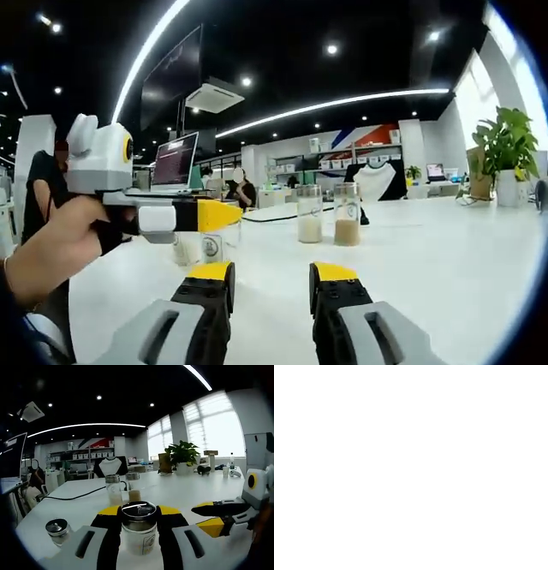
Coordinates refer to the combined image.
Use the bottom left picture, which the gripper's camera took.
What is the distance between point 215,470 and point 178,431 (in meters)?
2.200

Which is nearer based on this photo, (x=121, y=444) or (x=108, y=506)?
(x=108, y=506)

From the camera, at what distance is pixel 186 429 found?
7.718 ft

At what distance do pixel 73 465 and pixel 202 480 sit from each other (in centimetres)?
499.3

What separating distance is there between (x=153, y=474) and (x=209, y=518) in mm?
926

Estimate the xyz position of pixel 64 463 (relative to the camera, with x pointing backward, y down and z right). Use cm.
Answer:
(-262.2, -12.1, -294.3)

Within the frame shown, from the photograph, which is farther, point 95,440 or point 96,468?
point 95,440

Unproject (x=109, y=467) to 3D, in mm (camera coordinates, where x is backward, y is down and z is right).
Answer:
(-1159, 16, -402)

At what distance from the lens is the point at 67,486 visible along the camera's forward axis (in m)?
0.568

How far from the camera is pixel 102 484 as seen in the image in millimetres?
700

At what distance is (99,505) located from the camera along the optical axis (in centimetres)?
31.3

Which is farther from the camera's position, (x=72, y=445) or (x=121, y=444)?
(x=121, y=444)

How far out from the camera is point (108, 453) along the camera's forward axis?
4875 millimetres

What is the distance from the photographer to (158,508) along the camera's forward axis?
10.1 centimetres

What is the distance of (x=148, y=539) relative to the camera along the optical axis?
8.7 cm

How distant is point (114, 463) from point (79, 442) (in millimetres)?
4769

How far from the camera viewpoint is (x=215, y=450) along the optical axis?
4.198 ft
